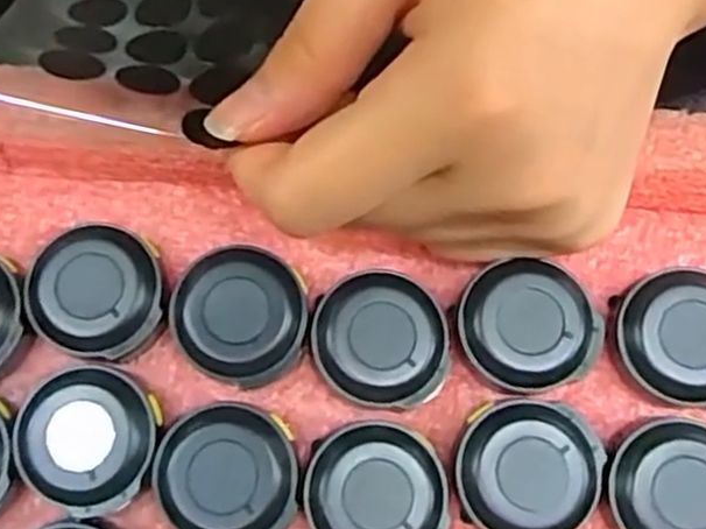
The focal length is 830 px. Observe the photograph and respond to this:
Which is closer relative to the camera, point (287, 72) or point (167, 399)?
point (287, 72)

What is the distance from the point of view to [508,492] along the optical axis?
0.554 feet

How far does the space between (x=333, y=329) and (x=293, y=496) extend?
3.5 centimetres

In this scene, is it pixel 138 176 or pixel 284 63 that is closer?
pixel 284 63

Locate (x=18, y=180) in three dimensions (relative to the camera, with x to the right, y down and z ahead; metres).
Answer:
(-0.079, -0.020, 0.192)

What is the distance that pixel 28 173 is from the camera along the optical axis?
7.57 inches

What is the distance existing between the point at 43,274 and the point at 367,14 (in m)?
0.09

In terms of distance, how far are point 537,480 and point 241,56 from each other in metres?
0.11

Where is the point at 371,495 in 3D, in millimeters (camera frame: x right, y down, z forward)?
(4, 47, 170)

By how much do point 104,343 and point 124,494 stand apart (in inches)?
1.25

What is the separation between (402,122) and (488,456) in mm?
73

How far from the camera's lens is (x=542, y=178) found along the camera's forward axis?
0.485ft

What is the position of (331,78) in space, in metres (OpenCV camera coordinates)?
(-0.004, -0.036, 0.159)

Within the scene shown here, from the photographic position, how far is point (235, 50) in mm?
184

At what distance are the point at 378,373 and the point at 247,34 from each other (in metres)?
0.08

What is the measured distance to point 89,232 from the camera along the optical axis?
18.0cm

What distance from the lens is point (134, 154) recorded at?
7.37 inches

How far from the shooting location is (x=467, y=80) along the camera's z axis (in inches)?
5.29

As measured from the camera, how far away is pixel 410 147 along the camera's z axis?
0.461ft

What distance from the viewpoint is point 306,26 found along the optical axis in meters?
0.16

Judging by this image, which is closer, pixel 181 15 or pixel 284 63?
pixel 284 63
